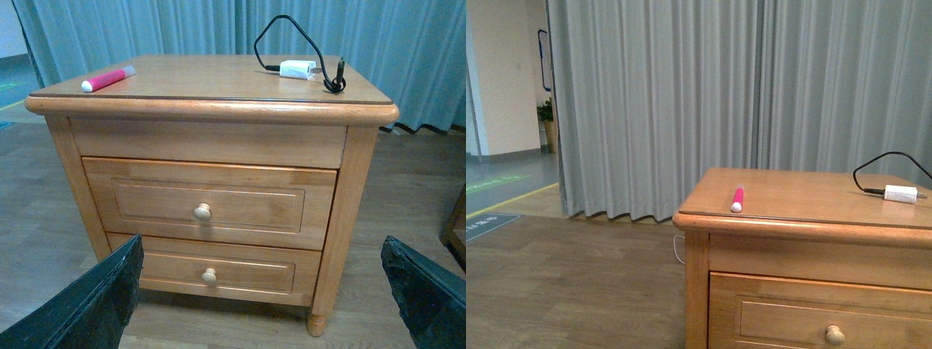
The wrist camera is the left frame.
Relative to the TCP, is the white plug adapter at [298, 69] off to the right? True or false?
True.
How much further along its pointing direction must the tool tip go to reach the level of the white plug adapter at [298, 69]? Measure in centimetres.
About 38.9 cm.
